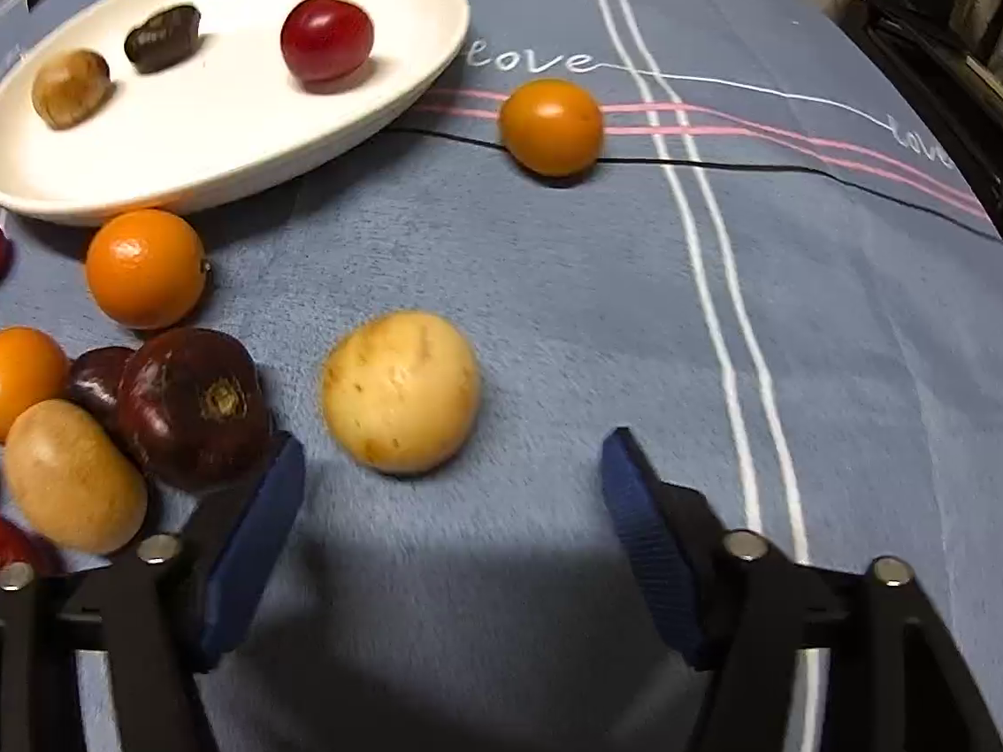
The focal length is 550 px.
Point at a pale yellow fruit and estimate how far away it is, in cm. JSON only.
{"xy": [401, 393], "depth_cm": 11.4}
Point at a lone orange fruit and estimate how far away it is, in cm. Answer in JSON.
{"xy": [551, 127], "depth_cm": 18.4}
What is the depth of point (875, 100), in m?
0.255
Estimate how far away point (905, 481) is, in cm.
12.1
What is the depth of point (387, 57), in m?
0.241
